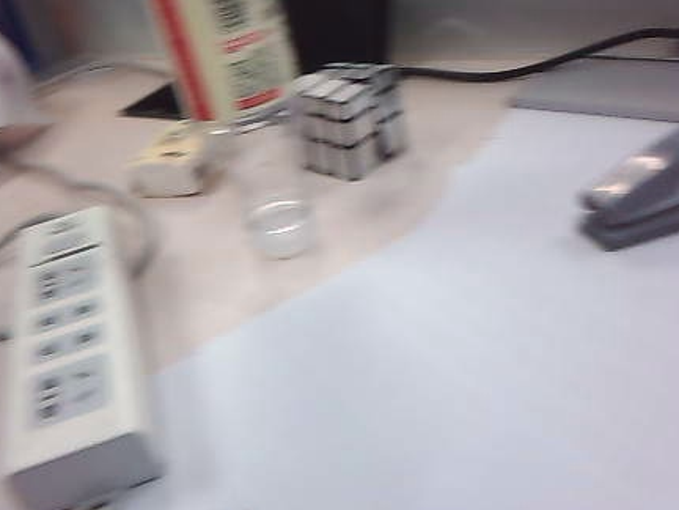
| the white paper sheet located at (495, 392) camera distance | 299 mm |
| nearer of the small silver cube located at (352, 117) and the spot at (673, 133) | the spot at (673, 133) |
| the white paper sheet located at (495, 392) distance from the spot at (222, 424) | 118 mm |
| viewer distance to the spot at (437, 36) | 638 mm |
| d(the small silver cube located at (352, 117), the spot at (642, 365)) | 239 mm |
| closer: the spot at (222, 424) or the spot at (389, 240) | the spot at (222, 424) |
| depth reading for the spot at (524, 400) | 293 mm |
| the spot at (436, 468) range from camera | 273 mm |
